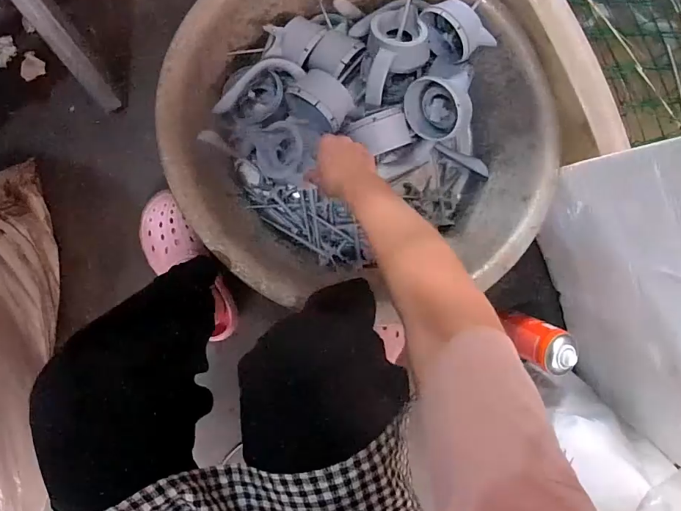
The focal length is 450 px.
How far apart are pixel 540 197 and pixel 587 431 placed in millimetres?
331

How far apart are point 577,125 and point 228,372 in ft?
1.977

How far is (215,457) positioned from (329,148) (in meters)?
0.432

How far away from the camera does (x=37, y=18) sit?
17.55 inches

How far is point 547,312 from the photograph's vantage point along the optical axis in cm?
80.0

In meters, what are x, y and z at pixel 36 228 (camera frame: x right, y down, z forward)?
(-0.526, -0.060, 0.664)

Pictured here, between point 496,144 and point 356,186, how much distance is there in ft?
1.121

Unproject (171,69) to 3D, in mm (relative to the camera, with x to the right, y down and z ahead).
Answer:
(-212, -256, 540)

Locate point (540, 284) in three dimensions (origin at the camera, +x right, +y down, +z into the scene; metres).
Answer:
(0.379, 0.044, 0.787)

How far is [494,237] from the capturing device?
0.645 metres

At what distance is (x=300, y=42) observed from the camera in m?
0.628

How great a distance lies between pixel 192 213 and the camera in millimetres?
558

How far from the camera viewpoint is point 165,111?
54.4 cm

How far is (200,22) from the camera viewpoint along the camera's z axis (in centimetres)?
55.2

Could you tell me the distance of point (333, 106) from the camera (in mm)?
643

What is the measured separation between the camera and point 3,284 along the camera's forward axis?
531 mm
